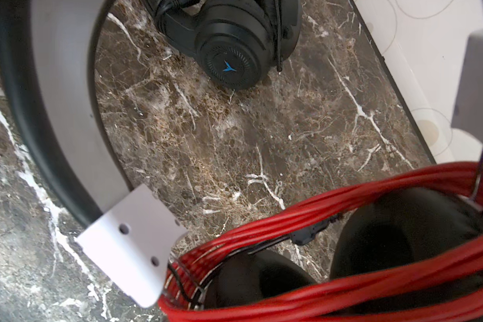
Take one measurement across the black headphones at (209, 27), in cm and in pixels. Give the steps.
Real span ≈ 17.0 cm
Edges: (157, 27), (300, 27)
Apparent span = 300 - 157 = 143 px
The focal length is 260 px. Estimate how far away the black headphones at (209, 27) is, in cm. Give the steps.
Distance = focal length · real span / apparent span = 260 · 17.0 / 143 = 30.9 cm
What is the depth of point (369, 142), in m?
0.466
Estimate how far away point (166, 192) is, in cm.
33.6
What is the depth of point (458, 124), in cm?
7.0
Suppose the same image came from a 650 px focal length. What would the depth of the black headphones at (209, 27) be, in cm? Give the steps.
Distance = focal length · real span / apparent span = 650 · 17.0 / 143 = 77.3 cm
